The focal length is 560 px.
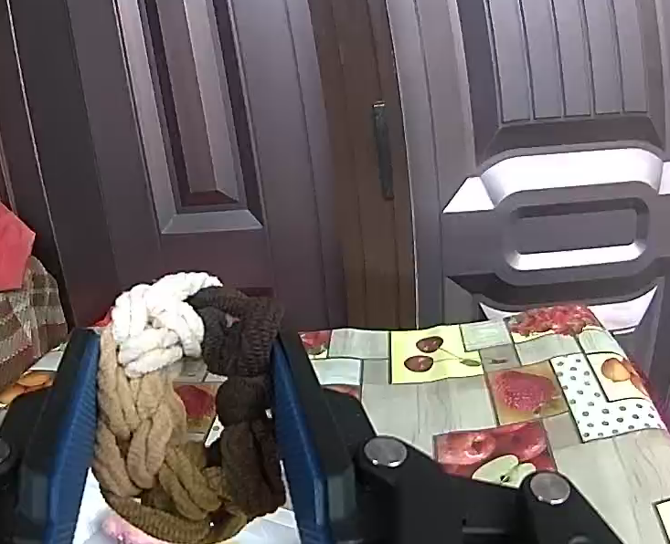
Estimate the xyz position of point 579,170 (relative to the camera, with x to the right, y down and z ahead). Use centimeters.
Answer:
(44.7, -16.2, 92.8)

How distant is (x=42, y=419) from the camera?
0.08 meters

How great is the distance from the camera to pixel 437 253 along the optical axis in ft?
3.35

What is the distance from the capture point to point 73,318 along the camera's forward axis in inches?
38.34

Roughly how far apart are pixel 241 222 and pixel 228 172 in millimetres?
97

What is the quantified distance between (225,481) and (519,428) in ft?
1.78

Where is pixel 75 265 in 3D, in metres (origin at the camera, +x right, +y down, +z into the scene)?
(-0.484, -0.006, 0.977)

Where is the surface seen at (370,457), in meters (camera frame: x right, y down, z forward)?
(0.006, 0.027, 0.079)

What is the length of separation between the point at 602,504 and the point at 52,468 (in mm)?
527

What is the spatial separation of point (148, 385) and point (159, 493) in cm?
2.4

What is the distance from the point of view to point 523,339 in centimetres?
73.8

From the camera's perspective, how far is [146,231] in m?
1.08

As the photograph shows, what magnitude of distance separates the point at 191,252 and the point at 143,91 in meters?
0.33

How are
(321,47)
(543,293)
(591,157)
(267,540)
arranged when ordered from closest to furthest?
1. (267,540)
2. (321,47)
3. (591,157)
4. (543,293)

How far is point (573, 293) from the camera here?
1.01 meters

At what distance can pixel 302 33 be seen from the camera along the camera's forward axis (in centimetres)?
87.5

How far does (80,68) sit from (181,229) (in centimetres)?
38.3

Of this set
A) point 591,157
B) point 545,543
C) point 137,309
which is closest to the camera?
point 545,543

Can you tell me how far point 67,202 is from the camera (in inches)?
37.40

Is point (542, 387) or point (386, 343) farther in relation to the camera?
point (386, 343)

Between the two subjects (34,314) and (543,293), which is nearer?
(34,314)

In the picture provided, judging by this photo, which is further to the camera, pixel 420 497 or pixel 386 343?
pixel 386 343

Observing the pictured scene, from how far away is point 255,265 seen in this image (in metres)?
1.07
